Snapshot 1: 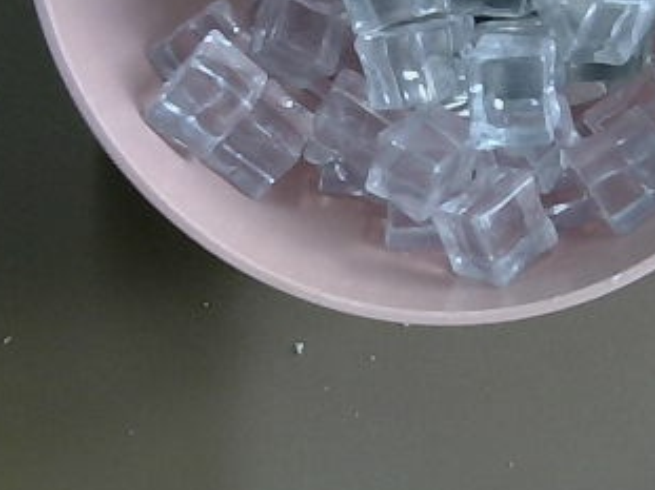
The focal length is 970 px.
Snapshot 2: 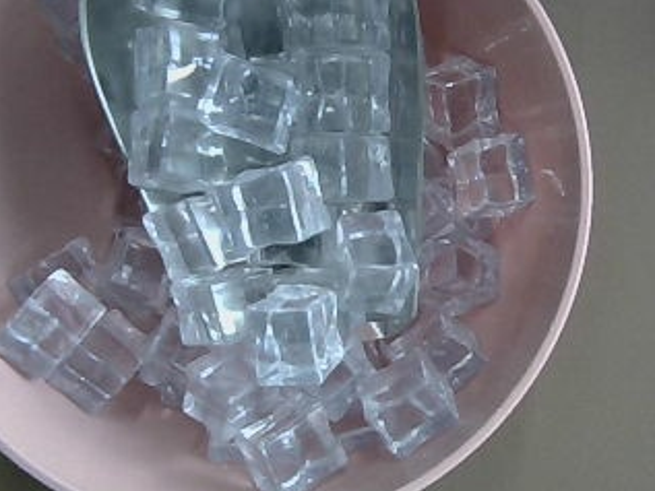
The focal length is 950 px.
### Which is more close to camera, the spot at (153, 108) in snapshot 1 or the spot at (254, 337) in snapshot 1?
The spot at (153, 108) in snapshot 1.

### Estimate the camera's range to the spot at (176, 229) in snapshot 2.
28.7 centimetres.

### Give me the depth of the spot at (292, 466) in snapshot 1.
34.4 centimetres.

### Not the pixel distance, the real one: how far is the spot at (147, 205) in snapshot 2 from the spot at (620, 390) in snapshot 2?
18.9 centimetres.

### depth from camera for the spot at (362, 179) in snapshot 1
27.8 centimetres.

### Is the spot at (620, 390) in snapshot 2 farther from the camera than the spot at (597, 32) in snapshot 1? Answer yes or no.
Yes.

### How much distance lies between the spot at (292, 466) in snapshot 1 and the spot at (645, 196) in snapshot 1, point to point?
16.1 centimetres.

